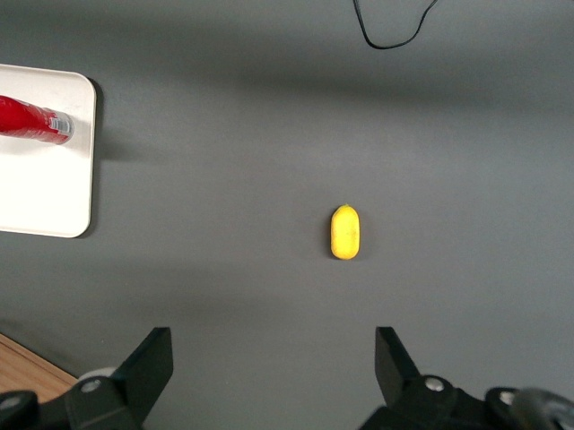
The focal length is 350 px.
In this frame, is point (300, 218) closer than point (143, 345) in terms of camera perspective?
No

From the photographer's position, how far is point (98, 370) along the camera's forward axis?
59.8cm

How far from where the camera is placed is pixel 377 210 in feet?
1.90

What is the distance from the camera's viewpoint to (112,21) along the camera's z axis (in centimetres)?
54.3

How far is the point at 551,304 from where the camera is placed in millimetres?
602

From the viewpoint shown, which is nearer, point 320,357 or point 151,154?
point 151,154

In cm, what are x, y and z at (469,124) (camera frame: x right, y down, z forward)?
(29.5, -15.2, 56.9)

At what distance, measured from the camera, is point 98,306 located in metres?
0.59

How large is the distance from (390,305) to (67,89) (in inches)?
25.35

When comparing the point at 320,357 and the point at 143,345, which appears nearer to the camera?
the point at 143,345

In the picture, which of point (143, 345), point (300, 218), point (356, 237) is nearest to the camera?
point (143, 345)

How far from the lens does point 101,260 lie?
58.1 centimetres

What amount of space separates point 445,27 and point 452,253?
1.226 ft

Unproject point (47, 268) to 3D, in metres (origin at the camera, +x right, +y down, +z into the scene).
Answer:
(-0.414, 0.090, 0.581)

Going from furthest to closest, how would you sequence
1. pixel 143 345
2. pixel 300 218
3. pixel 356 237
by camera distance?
pixel 300 218 → pixel 356 237 → pixel 143 345

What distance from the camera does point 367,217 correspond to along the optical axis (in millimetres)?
581

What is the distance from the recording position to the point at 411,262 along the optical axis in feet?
1.94

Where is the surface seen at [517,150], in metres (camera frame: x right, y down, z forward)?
(0.380, -0.109, 0.575)

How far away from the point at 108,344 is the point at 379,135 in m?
0.59

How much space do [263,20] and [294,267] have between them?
0.41 meters

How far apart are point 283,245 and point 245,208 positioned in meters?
0.09

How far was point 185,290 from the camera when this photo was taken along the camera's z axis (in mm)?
588

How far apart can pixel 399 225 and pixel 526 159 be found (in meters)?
0.24
